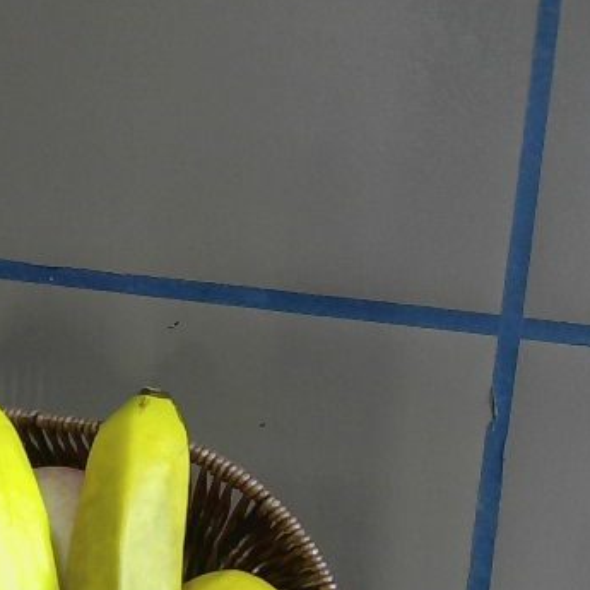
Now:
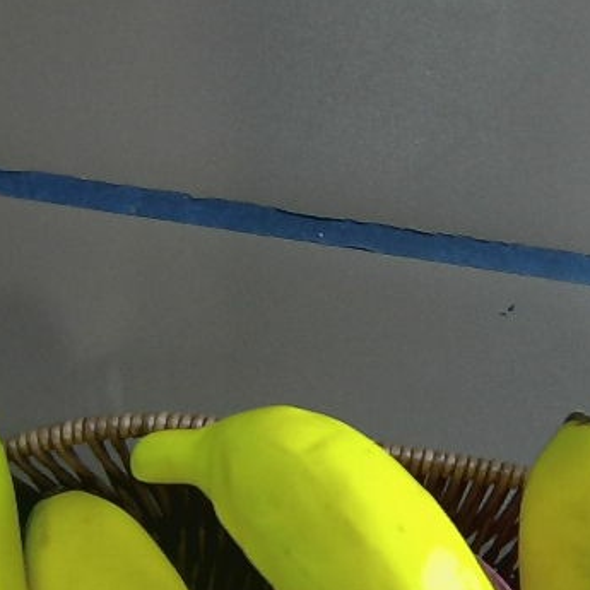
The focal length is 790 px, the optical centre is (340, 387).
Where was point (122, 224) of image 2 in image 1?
out of view
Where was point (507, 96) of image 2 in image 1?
[173, 179]
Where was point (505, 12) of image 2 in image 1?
[172, 122]
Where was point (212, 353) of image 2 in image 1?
out of view
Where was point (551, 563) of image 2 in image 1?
[89, 475]
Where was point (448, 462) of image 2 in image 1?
[81, 422]
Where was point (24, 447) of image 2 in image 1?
out of view
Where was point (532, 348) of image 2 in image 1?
[190, 350]
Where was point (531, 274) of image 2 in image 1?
[189, 299]
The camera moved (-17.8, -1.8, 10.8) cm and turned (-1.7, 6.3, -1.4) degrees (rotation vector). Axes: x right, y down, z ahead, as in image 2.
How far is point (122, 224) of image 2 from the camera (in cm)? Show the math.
Same point in image 1: out of view, so can't triangulate
Estimated depth ~ 26.5 cm
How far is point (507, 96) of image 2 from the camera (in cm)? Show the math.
Same point in image 1: (173, 179)
Lens distortion: small
With the camera's turn undone = (173, 179) rotated by (1.7, -6.3, 1.4) degrees = (84, 142)
Shift in x = 84 - 507 = -423 px
Pixels from centre = 84 - 340 = -256 px
Depth = (focal length * move right - pixels from centre * move ahead) / shift = (790 * (-17.8) - (-256) * 10.8) / (-423) = (-14062 - (-2764.8)) / (-423) = -11297.2 / (-423) = 26.7 cm
